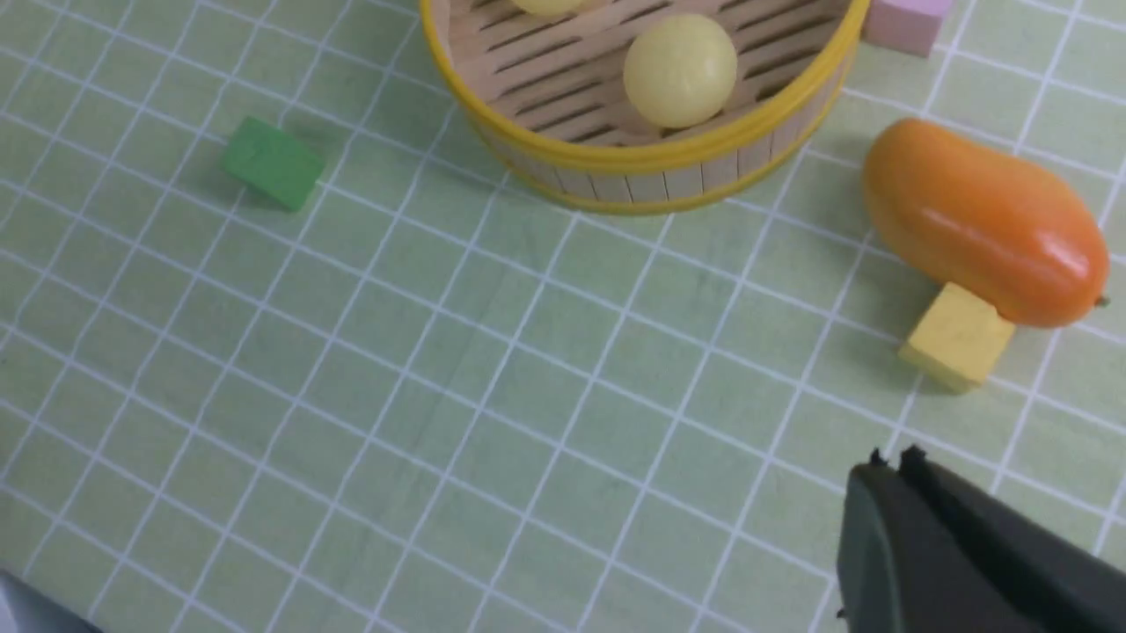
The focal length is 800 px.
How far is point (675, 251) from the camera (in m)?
0.421
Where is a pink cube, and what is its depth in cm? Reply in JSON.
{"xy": [893, 27], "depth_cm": 39.7}
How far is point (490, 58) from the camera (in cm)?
42.7
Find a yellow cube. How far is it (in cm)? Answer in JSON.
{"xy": [955, 344], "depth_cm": 34.7}
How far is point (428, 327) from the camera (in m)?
0.451
